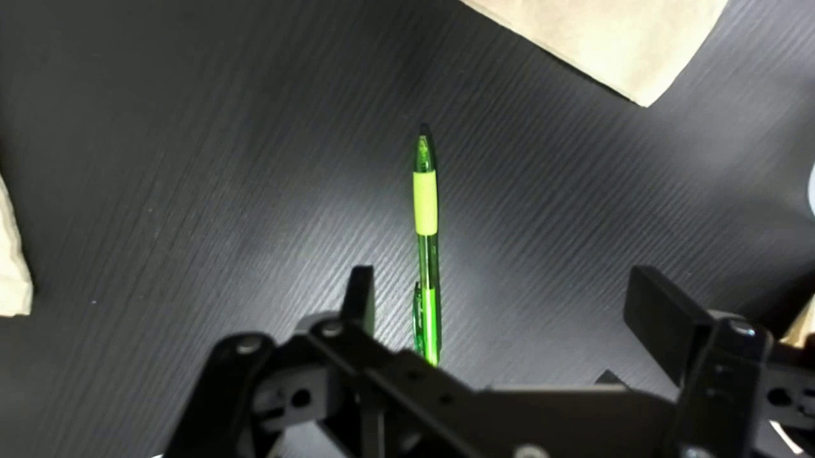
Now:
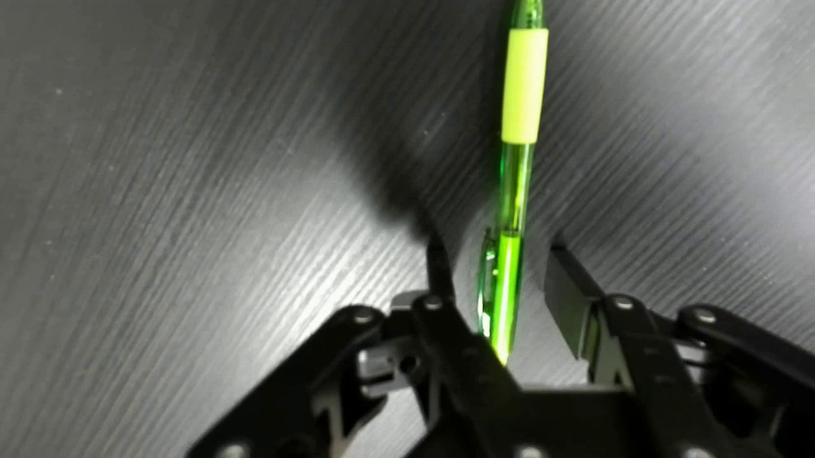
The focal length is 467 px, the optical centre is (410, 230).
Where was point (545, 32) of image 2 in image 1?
[433, 174]
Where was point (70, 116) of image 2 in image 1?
[156, 223]
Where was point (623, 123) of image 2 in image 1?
[493, 219]
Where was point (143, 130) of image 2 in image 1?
[199, 230]
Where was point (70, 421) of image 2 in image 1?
[151, 411]
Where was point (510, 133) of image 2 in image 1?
[419, 229]
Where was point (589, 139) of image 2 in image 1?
[473, 228]
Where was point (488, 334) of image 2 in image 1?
[418, 352]
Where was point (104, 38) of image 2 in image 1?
[177, 181]
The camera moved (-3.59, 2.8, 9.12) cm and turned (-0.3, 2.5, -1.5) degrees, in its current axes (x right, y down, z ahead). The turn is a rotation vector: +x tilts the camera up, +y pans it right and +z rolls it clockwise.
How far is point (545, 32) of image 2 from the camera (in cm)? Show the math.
Match in image 1: (433, 174)
Lens distortion: small
Corrected for the turn = (433, 174) rotated by (0.3, -2.5, 1.5) degrees = (414, 172)
Parallax in y = 172 - 32 = 140 px
Pixels from centre = 172 - 230 = -58 px
Depth = (focal length * move down - pixels from centre * move ahead) / parallax = (467 * 2.8 - (-58) * 9.12) / 140 = (1307.6 - (-528.96)) / 140 = 1836.56 / 140 = 13.1 cm
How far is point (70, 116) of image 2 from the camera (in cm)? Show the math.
Match in image 1: (156, 223)
Lens distortion: small
Corrected for the turn = (156, 223) rotated by (0.3, -2.5, 1.5) degrees = (129, 213)
Parallax in y = 213 - 116 = 97 px
Pixels from centre = 213 - 230 = -17 px
Depth = (focal length * move down - pixels from centre * move ahead) / parallax = (467 * 2.8 - (-17) * 9.12) / 97 = (1307.6 - (-155.04)) / 97 = 1462.64 / 97 = 15.1 cm
